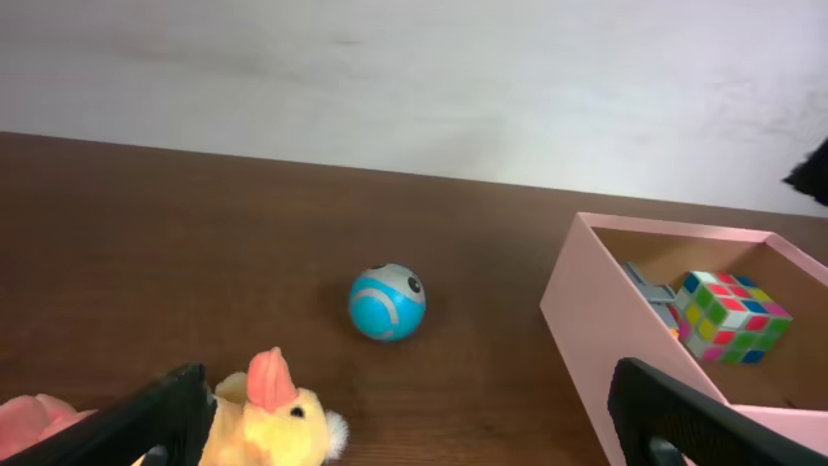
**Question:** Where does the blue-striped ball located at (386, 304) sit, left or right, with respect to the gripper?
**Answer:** left

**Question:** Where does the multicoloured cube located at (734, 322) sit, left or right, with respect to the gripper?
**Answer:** right

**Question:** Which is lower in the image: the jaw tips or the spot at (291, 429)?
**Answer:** the spot at (291, 429)

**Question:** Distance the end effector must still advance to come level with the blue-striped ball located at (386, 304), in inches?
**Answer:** 6.9 inches

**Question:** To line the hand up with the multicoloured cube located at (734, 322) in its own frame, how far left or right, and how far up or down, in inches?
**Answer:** right: 10.1 inches, down: 5.5 inches

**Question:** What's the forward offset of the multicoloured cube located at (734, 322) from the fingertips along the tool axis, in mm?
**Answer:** 201 millimetres

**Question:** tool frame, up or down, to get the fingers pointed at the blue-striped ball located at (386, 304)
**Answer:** down

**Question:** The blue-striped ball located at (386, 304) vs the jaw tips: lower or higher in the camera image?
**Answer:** higher

